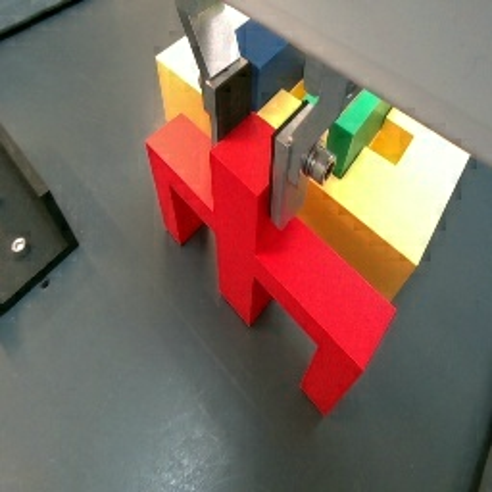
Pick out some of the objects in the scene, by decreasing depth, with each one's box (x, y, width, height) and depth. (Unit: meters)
- yellow block: [290, 81, 16, 19]; 0.256 m
- black metal plate: [0, 125, 77, 190]; 0.243 m
- yellow block: [156, 6, 92, 130]; 0.243 m
- yellow block: [369, 119, 44, 44]; 0.229 m
- yellow block: [258, 90, 44, 39]; 0.226 m
- blue block: [236, 19, 68, 92]; 0.212 m
- yellow block: [300, 110, 169, 188]; 0.182 m
- green block: [327, 90, 63, 89]; 0.180 m

